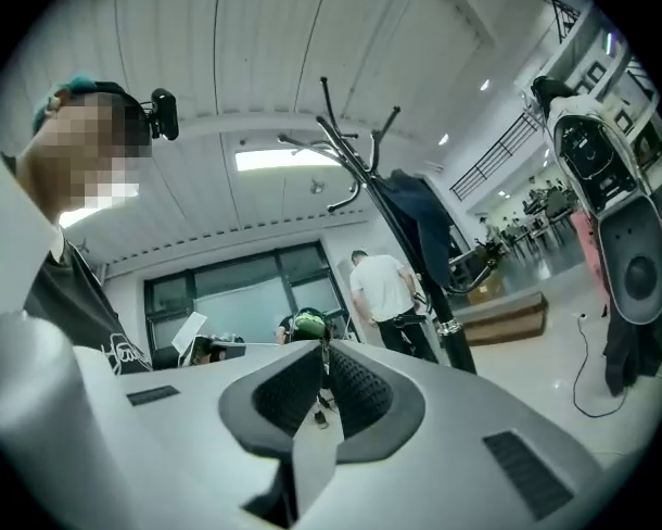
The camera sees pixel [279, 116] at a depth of 113 cm.
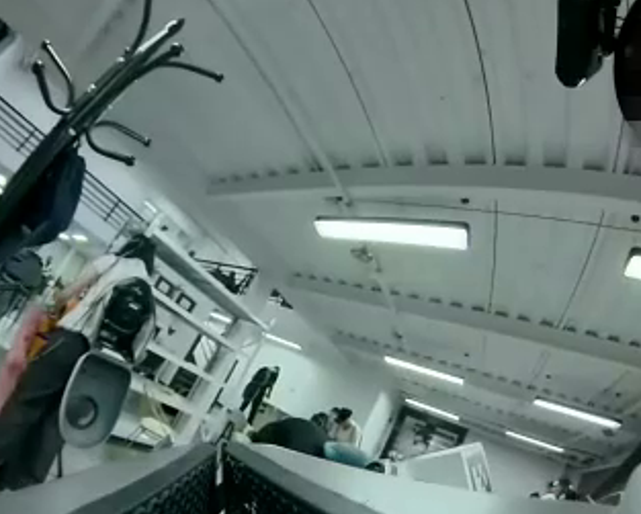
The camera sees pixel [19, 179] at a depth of 36 cm.
